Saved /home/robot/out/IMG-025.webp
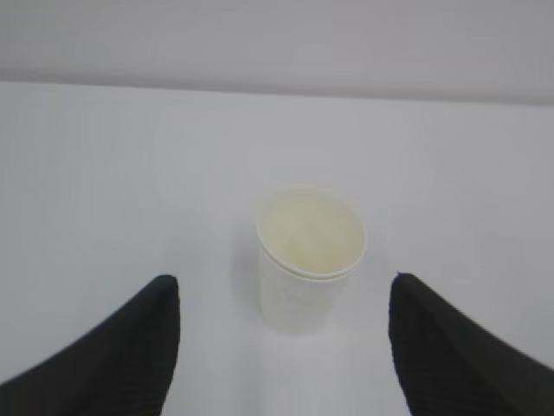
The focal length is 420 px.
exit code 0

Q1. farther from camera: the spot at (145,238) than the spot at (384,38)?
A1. no

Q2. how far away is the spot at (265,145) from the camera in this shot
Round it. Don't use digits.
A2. forty-five centimetres

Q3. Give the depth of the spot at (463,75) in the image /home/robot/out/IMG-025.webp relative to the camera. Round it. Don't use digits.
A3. fifty-five centimetres

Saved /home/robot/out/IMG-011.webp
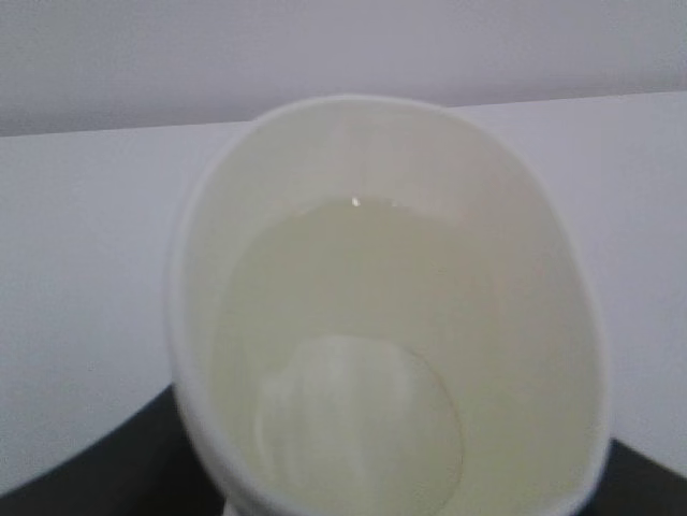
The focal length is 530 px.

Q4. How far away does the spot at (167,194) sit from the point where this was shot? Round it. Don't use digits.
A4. twenty-five centimetres

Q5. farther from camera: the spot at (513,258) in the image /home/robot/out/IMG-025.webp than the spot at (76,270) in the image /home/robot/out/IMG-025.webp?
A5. yes

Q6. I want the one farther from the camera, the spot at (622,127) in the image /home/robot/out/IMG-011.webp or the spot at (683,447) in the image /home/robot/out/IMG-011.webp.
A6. the spot at (622,127) in the image /home/robot/out/IMG-011.webp

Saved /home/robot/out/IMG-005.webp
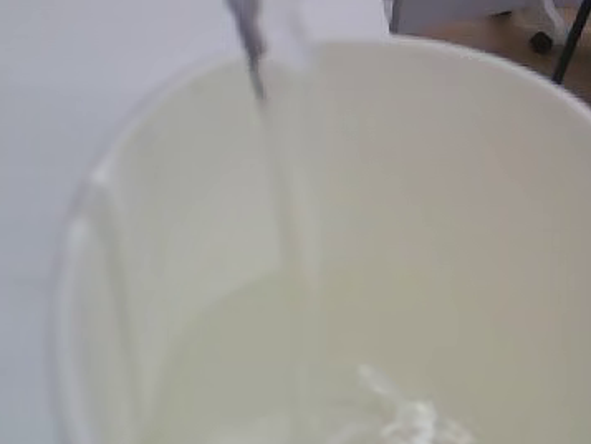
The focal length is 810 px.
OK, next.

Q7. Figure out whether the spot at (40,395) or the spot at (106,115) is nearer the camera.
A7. the spot at (40,395)

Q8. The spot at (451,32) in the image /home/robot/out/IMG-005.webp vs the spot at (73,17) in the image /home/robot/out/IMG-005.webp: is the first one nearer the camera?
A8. no

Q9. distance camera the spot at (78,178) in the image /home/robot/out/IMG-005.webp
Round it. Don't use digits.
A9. thirty-eight centimetres

